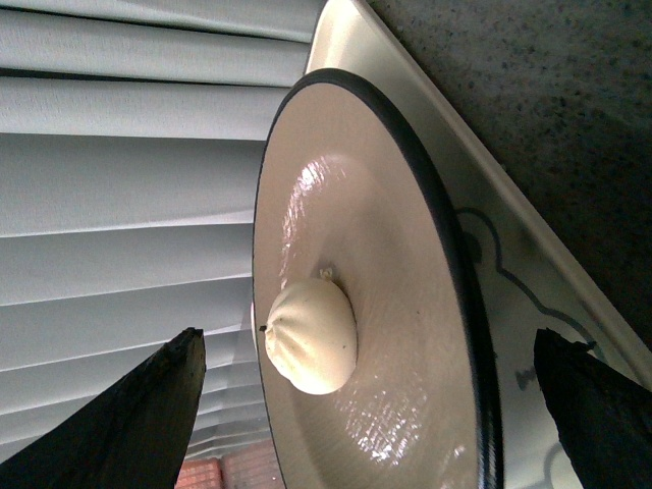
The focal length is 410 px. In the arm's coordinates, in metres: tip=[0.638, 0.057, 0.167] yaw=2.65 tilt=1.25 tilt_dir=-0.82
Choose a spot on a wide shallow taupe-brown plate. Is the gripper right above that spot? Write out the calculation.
Wide shallow taupe-brown plate: at (351, 201)
Spot straight below the gripper: (543, 314)
Gap right in the image ≈ -0.080 m
Gap up in the image ≈ 0.026 m
Image right, in the arm's axes = (cos(yaw), sin(yaw)) = (cos(2.65), sin(2.65)) = (-0.882, 0.472)
Image up, in the arm's axes = (-sin(yaw), cos(yaw)) = (-0.472, -0.882)
Move = gap right * image right + gap up * image up = -0.080 * (-0.882, 0.472) + 0.026 * (-0.472, -0.882) = (0.058, -0.061) m
Goal = tip + move = (0.638, 0.057) + (0.058, -0.061) = (0.696, -0.004) m
Length of the move = sqrt(0.058^2 + (-0.061)^2) = 0.084 m
Lined up (within 0.02 m)? 0.084 >= 0.02, so no
